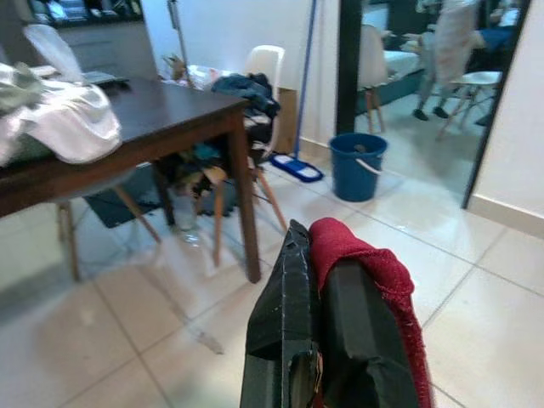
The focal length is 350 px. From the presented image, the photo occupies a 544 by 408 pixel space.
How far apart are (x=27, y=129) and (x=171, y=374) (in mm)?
750

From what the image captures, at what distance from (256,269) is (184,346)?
34.7 cm

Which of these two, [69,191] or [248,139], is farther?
[248,139]

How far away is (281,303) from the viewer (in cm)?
6.6

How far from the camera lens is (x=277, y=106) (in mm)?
1183

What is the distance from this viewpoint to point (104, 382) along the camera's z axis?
0.98 meters

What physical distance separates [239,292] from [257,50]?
0.92 metres

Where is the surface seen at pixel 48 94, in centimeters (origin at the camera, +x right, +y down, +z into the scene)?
(-43.3, -20.7, 66.5)

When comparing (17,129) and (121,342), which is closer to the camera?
(17,129)

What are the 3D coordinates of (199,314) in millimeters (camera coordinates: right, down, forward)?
(-255, 380, 1181)

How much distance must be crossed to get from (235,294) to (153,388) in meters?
0.39

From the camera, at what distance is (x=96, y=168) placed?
28.26 inches

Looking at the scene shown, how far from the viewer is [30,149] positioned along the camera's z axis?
643 mm

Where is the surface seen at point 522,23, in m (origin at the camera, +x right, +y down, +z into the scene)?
(0.852, -0.615, 1.194)

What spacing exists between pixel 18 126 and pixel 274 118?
29.94 inches

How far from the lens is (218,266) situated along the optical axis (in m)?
1.37

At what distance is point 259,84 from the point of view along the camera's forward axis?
126.1 cm

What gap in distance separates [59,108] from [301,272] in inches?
28.32

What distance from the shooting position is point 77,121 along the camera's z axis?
66.0 centimetres

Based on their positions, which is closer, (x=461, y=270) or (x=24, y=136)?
(x=24, y=136)

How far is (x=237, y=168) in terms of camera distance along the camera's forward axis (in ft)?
3.41
